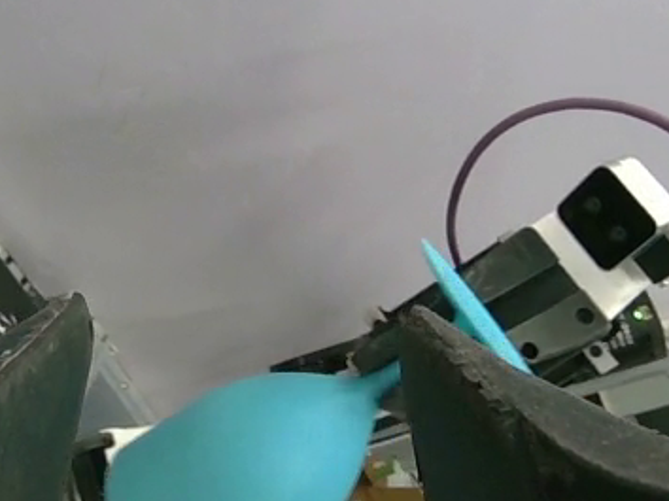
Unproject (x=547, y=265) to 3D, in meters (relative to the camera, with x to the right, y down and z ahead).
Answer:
(0.100, 0.007, 0.365)

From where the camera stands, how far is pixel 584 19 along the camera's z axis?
0.63 metres

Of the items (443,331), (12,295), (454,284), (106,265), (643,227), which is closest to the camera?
(443,331)

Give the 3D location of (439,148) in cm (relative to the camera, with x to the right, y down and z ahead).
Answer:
(9.8, -9.7, 71.0)

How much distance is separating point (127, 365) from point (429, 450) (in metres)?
0.82

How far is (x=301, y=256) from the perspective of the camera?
0.79 meters

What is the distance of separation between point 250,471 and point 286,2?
46.8 cm

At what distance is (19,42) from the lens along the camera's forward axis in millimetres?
682

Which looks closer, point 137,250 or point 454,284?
point 454,284

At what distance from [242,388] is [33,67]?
1.702 feet

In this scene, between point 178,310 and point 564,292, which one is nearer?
point 564,292

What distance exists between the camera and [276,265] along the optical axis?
79.6 centimetres

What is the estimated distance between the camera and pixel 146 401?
91.3cm

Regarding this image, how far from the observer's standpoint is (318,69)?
0.67 meters

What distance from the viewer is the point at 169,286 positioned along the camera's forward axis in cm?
82.2

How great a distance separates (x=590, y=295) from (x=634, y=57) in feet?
1.19

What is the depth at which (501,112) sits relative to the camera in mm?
685
